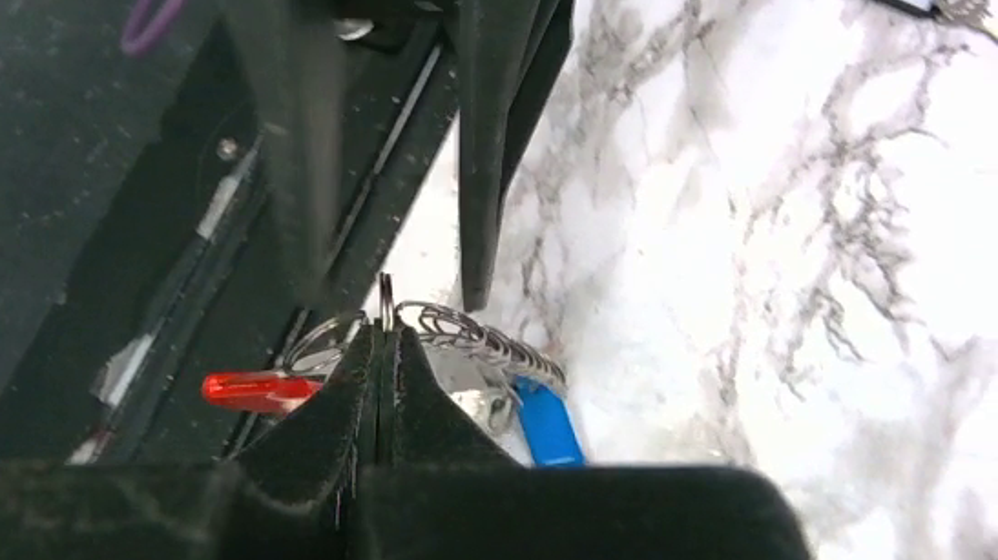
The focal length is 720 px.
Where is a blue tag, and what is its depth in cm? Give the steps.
Pixel: (546, 422)
Edge pixels: (523, 432), (567, 416)
Span in the image = sqrt((567 - 523)**2 + (432 - 416)**2) = 47 px
True span ~ 2.1 cm
Depth = focal length * true span / span in the image = 720 * 2.1 / 47 = 32.2 cm
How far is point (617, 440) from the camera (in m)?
0.319
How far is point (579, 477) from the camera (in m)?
0.034
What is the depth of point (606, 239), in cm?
34.8
